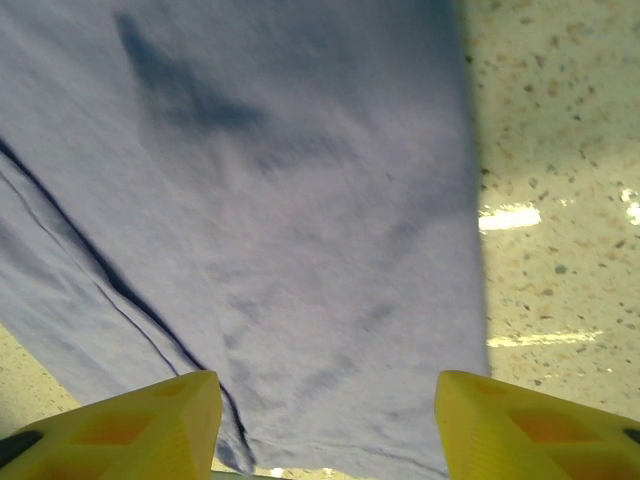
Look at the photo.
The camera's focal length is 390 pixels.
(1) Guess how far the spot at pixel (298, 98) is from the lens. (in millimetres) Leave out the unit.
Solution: 122
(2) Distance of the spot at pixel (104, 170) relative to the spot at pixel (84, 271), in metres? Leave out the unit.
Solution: 0.070
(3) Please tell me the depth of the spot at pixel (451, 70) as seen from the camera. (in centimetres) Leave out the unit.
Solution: 10.6
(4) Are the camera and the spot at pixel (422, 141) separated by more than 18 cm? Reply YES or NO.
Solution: NO
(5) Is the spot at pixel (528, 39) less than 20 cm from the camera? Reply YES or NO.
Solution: YES
